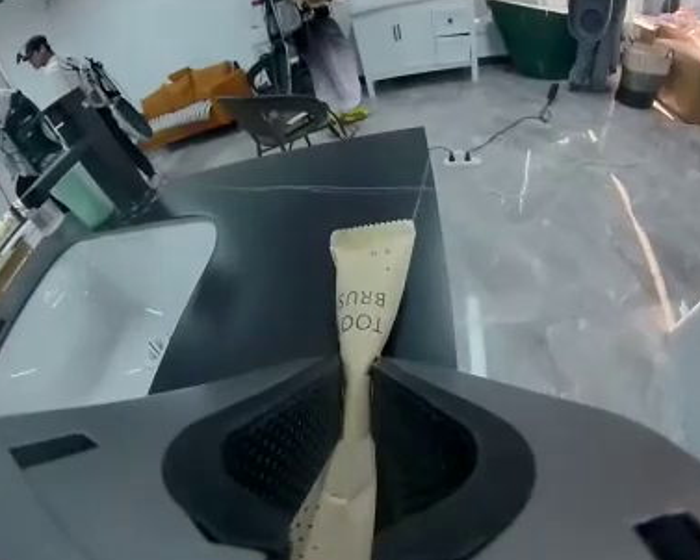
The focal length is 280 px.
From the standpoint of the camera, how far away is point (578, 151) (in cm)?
113.8

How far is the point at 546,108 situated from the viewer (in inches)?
55.10

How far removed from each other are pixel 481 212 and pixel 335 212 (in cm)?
110.8

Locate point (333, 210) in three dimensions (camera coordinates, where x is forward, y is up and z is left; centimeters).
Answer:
(22.3, 5.6, 1.4)

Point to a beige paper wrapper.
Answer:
(364,301)

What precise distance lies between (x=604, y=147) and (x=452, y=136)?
0.91 metres

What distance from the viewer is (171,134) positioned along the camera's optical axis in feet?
8.44

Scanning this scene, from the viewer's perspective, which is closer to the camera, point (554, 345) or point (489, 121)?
point (554, 345)

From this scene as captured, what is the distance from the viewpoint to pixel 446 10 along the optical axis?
1.41 m

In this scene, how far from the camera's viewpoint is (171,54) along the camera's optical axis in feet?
7.26

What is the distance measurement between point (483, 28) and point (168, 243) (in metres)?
2.88

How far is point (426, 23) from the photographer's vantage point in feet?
5.01

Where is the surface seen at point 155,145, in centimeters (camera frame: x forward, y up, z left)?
(276.7, 151.8, 240.9)

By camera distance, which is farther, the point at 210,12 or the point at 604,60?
the point at 210,12

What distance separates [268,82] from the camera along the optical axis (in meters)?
1.93

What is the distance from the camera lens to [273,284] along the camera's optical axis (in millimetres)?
200

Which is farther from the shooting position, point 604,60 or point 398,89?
point 398,89

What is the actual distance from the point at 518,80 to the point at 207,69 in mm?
3126
